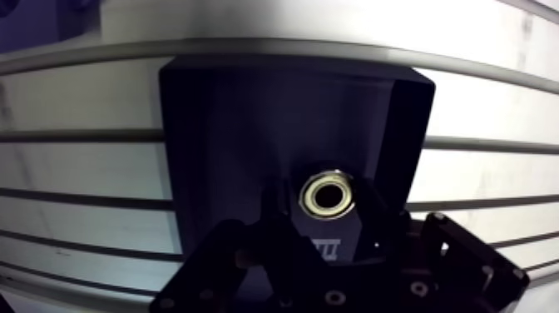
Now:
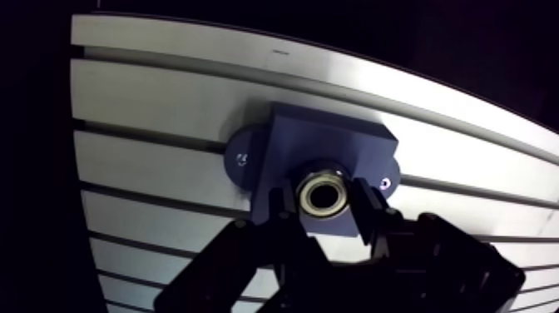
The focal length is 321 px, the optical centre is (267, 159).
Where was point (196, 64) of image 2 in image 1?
out of view
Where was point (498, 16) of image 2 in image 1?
out of view
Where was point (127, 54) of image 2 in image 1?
out of view
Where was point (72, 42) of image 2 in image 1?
out of view
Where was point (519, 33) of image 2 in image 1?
out of view
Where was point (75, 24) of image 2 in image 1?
out of view
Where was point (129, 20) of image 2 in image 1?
out of view
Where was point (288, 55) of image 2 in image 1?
out of view
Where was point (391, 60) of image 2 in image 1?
out of view
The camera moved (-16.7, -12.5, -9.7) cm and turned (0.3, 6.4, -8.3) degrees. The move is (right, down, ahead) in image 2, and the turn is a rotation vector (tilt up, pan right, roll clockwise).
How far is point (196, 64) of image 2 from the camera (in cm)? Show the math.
Same point in image 1: out of view, so can't triangulate
Estimated depth ≈ 18.1 cm
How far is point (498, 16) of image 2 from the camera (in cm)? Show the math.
Same point in image 1: out of view, so can't triangulate
Estimated depth ≈ 16.0 cm
